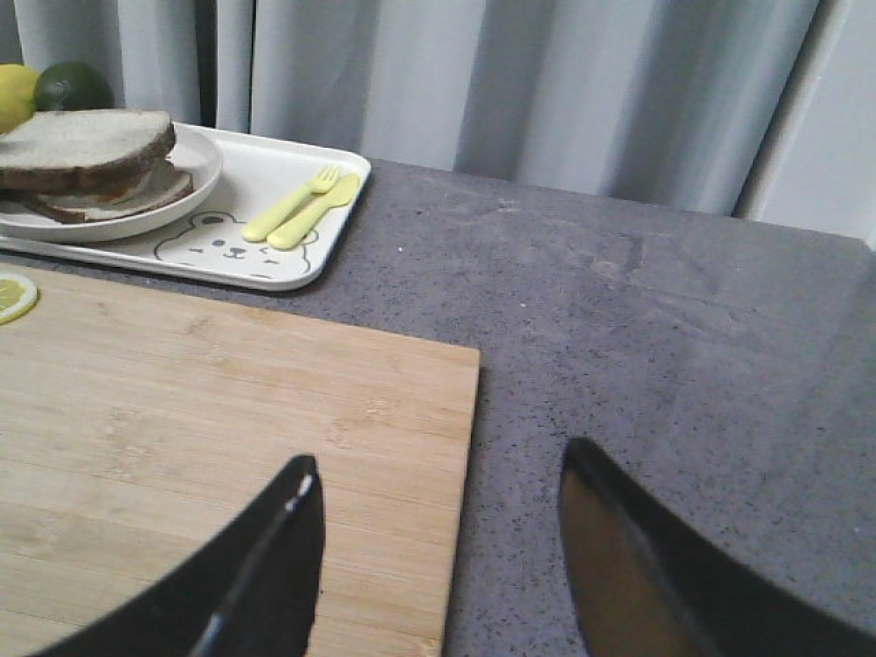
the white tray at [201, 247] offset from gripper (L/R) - left 18.3 cm
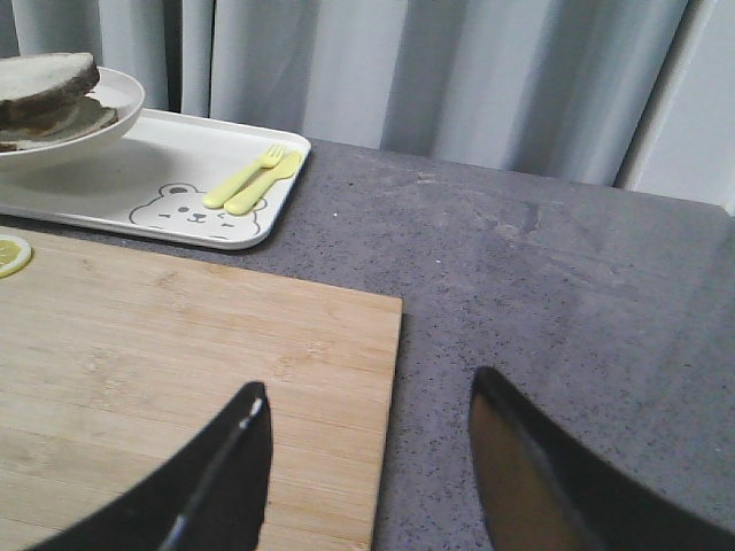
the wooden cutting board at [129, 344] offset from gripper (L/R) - left 15.1 cm
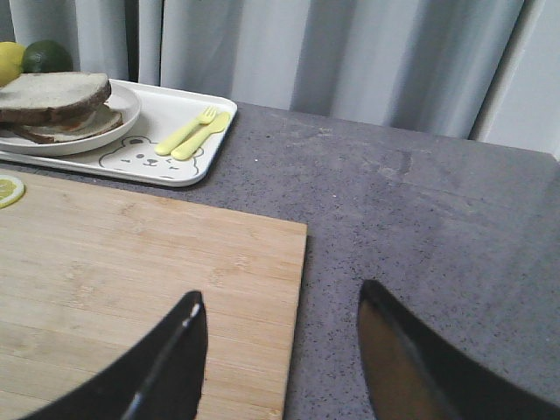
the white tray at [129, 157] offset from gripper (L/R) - left 18.3 cm
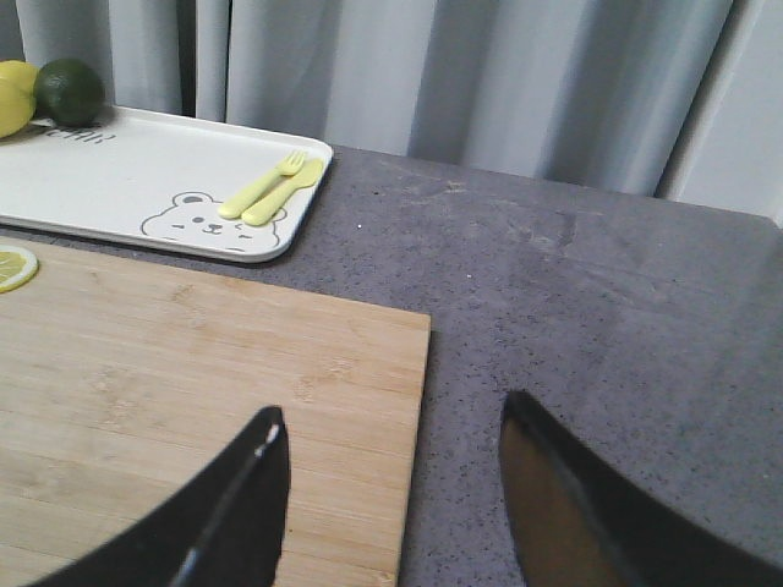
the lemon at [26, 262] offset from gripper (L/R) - left 25.3 cm
